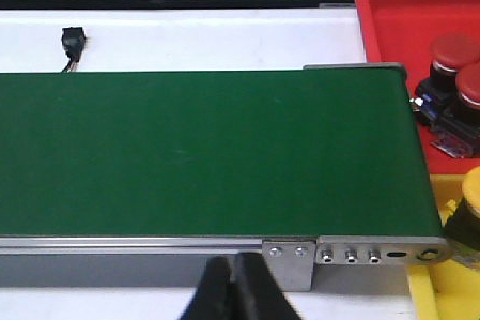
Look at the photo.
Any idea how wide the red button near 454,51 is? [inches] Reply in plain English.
The red button near 454,51 is roughly 1.4 in across.
